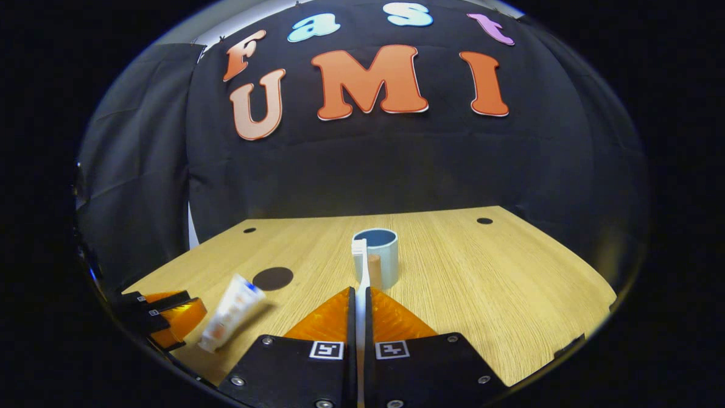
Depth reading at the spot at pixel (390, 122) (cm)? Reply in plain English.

The depth is 53.8 centimeters.

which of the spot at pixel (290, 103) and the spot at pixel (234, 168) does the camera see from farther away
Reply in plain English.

I think the spot at pixel (234, 168).

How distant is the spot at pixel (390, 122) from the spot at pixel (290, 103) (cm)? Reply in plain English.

Around 34.5 centimeters.

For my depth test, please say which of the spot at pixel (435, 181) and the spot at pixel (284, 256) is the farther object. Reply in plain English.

The spot at pixel (435, 181), I'd say.

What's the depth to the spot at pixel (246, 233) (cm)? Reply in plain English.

59.5 centimeters, roughly.

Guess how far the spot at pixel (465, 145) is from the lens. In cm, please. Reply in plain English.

53.0 centimeters.

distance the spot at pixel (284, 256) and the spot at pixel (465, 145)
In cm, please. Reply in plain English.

Roughly 64.0 centimeters in a straight line.

